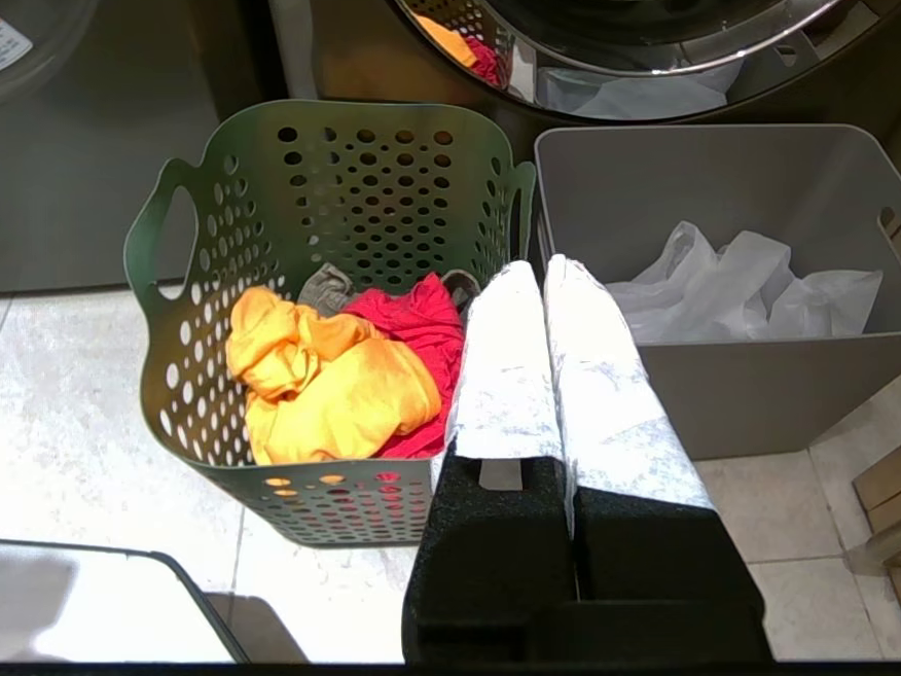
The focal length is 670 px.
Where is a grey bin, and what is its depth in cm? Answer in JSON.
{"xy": [800, 183], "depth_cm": 74.6}
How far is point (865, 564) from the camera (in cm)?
69.1
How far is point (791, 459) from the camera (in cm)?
80.3
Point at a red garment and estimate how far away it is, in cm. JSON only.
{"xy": [417, 317], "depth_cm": 71.1}
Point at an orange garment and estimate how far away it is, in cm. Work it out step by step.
Position in the image: (339, 381)
Endpoints: (236, 377), (423, 364)
Size in pixels = sqrt((423 - 236)^2 + (377 - 364)^2) = 187 px
Real size: about 17.4 cm
Distance = focal length * real size / size in pixels = 670 * 17.4 / 187 = 62.3 cm
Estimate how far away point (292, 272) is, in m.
0.78
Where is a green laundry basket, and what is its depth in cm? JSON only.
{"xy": [375, 188], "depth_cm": 72.9}
